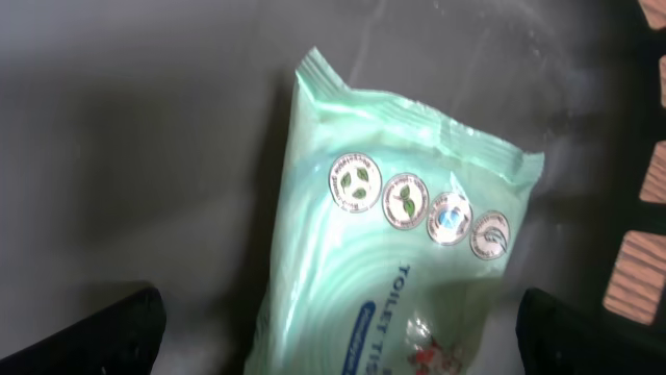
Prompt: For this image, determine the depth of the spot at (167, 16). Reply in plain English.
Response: The depth of the spot at (167, 16) is 96 mm.

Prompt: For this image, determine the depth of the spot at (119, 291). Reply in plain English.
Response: The depth of the spot at (119, 291) is 98 mm.

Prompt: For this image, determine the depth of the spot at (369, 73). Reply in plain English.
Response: The depth of the spot at (369, 73) is 109 mm.

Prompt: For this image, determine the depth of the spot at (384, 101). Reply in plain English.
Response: The depth of the spot at (384, 101) is 93 mm.

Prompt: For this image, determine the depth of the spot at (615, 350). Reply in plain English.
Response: The depth of the spot at (615, 350) is 63 mm.

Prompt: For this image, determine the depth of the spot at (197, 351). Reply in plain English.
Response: The depth of the spot at (197, 351) is 103 mm.

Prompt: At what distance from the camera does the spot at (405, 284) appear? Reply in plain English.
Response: Measured from the camera, the spot at (405, 284) is 91 mm away.

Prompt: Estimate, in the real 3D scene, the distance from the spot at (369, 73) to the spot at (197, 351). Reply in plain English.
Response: Measured in 3D, the distance from the spot at (369, 73) to the spot at (197, 351) is 102 mm.

